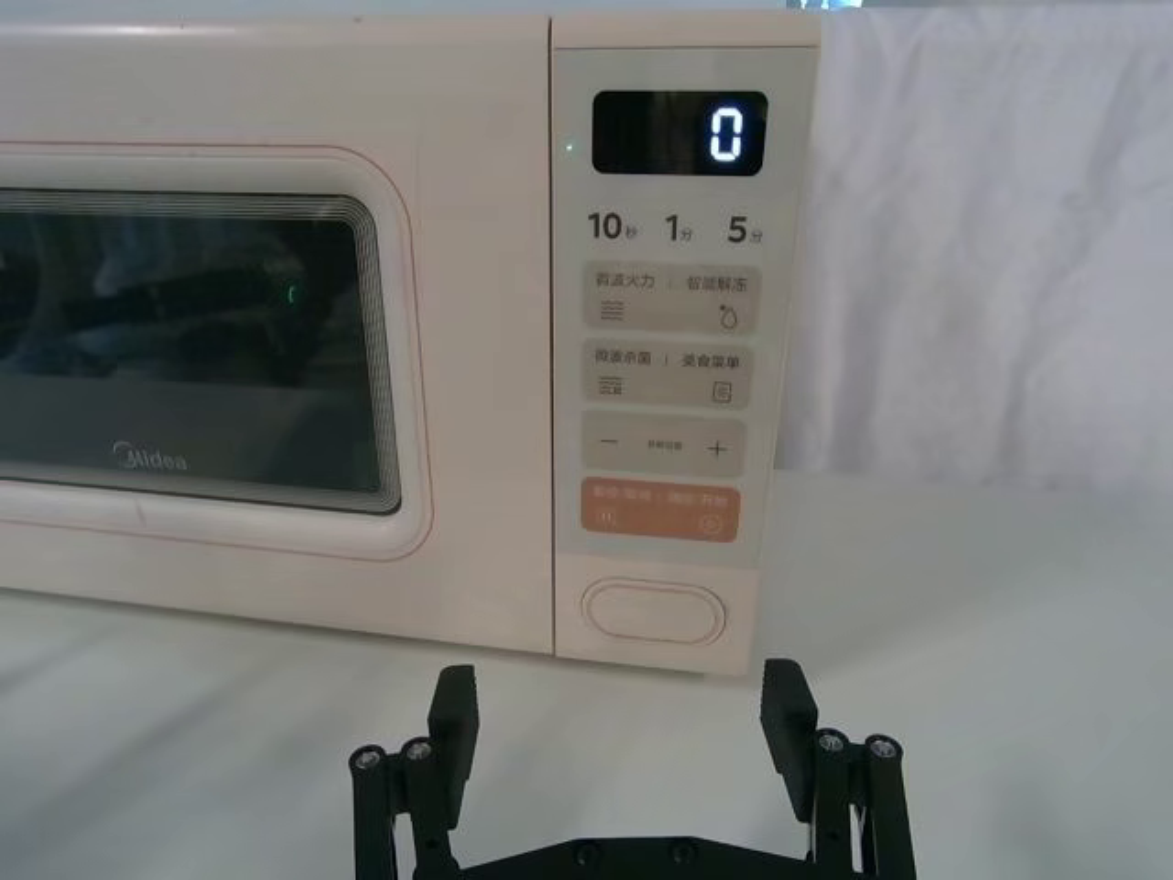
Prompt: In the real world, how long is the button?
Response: That's around 5.8 cm.

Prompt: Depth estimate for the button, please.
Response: 29.0 cm or so.

